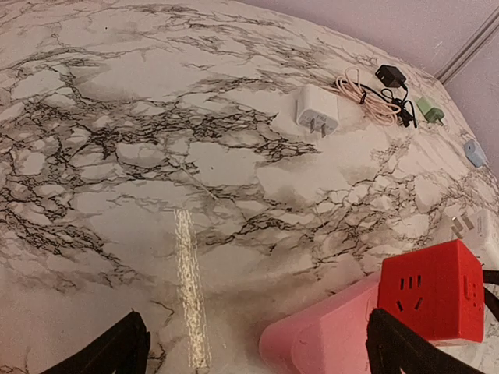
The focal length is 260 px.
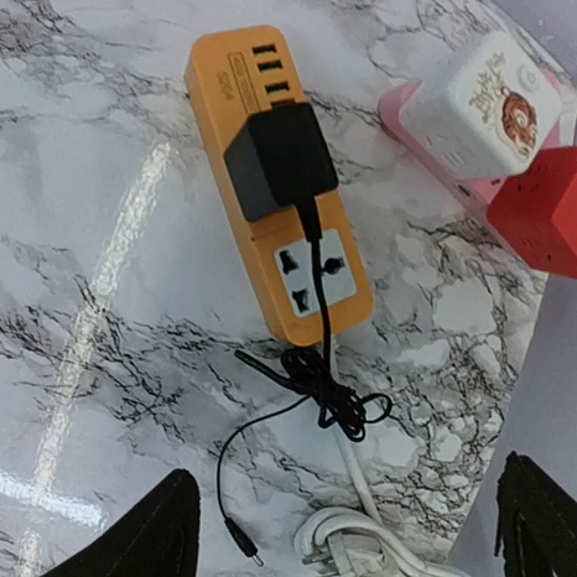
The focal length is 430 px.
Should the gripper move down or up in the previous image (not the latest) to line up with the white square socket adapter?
up
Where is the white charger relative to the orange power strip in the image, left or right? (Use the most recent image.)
right
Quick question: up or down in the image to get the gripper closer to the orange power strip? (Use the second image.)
up
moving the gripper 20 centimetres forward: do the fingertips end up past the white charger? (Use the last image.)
yes
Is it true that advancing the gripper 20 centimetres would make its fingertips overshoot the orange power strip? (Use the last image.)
yes
